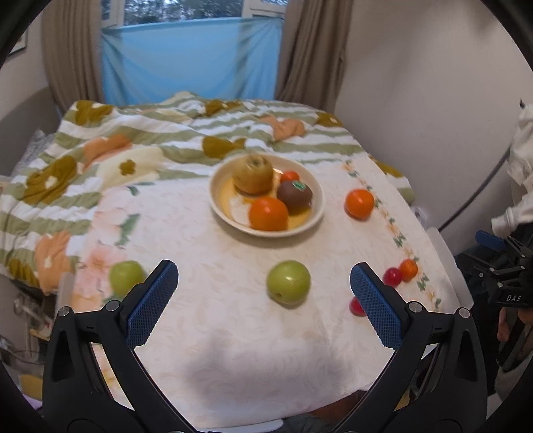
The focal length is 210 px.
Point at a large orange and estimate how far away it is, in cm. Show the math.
Pixel: (269, 214)
Endpoints: (248, 213), (288, 213)
Size in pixels = 288 - 248 = 40 px
True size ≈ 5.7 cm
Distance = focal length * true size / size in pixels = 210 * 5.7 / 40 = 29.9 cm
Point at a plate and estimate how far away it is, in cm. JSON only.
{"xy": [228, 203], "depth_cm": 34.3}
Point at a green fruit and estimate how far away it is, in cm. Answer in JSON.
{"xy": [289, 278], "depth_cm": 21.9}
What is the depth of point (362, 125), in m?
1.105
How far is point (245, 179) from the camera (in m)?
0.331
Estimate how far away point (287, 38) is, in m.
1.032
